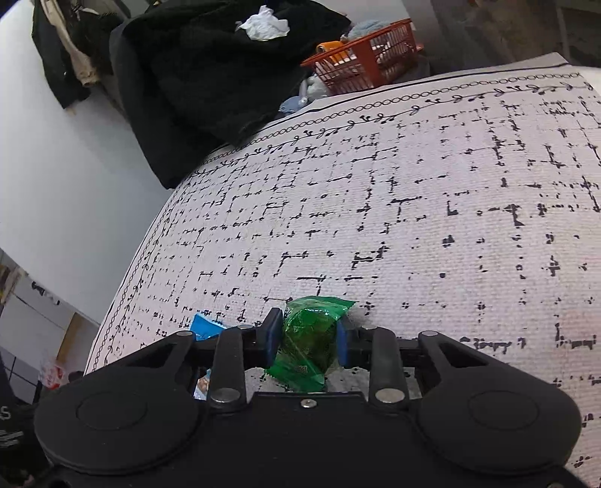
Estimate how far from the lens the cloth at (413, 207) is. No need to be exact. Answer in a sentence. The cloth at (413, 207) appears at a camera distance of 0.18 metres.
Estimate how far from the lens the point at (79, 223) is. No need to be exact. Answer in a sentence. The point at (79, 223) appears at a camera distance of 0.94 metres.
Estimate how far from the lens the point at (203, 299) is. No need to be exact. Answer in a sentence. The point at (203, 299) appears at a camera distance of 0.24 metres.
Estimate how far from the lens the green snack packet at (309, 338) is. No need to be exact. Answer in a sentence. The green snack packet at (309, 338) appears at a camera distance of 0.12 metres.
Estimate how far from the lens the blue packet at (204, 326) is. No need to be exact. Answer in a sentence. The blue packet at (204, 326) appears at a camera distance of 0.19 metres.
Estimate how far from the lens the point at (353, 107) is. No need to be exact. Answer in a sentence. The point at (353, 107) appears at a camera distance of 0.30 metres.
